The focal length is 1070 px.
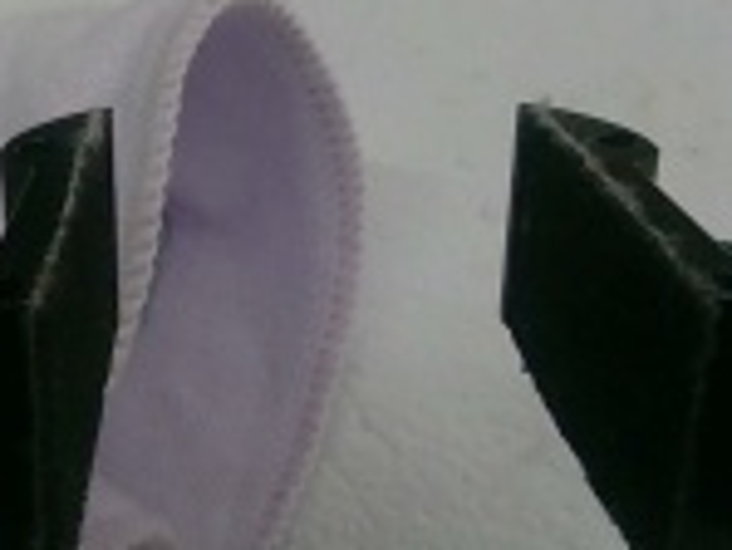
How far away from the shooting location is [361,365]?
0.166m

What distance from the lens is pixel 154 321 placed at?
168mm

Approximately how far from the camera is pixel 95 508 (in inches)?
5.85

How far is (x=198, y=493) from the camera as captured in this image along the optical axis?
0.153 m

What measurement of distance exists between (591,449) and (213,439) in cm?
7.7

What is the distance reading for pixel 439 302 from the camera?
17.3 cm

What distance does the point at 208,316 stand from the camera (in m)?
0.169

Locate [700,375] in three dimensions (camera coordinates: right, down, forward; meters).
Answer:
(0.022, 0.006, 0.077)

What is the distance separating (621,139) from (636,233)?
0.017 metres

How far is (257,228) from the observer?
0.174 m

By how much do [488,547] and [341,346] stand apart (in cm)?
3.6

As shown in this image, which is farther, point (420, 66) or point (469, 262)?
point (420, 66)

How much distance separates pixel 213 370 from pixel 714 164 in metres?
0.091

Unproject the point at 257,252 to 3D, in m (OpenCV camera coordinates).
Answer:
(-0.018, -0.004, 0.174)

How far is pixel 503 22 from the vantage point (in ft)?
0.684

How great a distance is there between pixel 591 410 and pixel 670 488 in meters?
0.012

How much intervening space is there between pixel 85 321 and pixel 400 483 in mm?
78

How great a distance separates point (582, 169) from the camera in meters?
0.092

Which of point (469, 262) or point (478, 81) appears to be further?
point (478, 81)

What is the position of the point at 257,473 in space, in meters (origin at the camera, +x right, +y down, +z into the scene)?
(-0.016, 0.028, 0.155)
